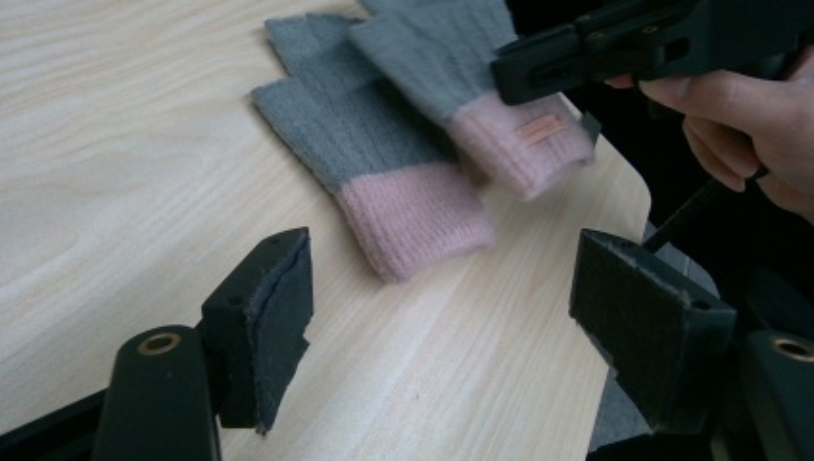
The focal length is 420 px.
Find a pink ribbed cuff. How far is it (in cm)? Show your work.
Position in the image: (526, 141)
Endpoints: (488, 94), (554, 181)
Size in the image = √((554 − 488)² + (181 − 94)²) = 109 px
True size ≈ 5.4 cm
Distance = focal length × true size ÷ size in the image = 420 × 5.4 ÷ 109 = 20.8 cm
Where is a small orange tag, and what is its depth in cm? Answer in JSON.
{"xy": [546, 125], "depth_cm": 21.3}
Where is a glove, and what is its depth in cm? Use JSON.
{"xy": [377, 154], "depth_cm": 20.9}
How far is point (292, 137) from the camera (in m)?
0.195
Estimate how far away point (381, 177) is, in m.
0.200
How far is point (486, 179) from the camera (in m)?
0.262
